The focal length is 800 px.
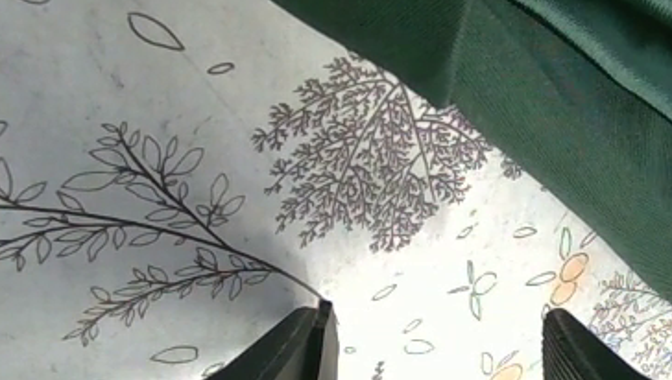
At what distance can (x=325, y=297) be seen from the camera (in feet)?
0.51

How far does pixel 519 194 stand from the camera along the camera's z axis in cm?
17.1

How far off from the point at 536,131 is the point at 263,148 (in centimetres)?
4.8

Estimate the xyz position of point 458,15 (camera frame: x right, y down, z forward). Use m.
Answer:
(0.017, -0.024, 0.107)

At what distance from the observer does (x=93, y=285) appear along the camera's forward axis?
0.417ft

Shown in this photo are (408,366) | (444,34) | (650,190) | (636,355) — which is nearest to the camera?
(444,34)

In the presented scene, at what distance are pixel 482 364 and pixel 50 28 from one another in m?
0.14

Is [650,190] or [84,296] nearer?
[84,296]

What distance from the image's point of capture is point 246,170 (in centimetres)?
13.1

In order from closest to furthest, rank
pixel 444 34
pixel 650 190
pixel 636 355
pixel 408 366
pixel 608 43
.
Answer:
pixel 444 34
pixel 608 43
pixel 650 190
pixel 408 366
pixel 636 355

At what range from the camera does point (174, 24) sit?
0.11 m

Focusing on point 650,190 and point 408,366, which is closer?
point 650,190

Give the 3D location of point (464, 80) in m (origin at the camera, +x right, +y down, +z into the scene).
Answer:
(0.021, -0.018, 0.126)

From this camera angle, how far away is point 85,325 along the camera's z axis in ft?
0.43

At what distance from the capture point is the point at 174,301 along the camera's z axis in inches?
5.39

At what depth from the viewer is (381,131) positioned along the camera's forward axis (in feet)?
0.46

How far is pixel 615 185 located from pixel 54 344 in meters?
0.11

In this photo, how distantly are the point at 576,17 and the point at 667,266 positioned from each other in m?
0.08

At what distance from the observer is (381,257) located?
15.8 cm

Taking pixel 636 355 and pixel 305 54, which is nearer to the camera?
pixel 305 54

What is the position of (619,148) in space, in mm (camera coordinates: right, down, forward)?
(56, -8, 152)

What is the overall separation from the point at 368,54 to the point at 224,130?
2.6cm
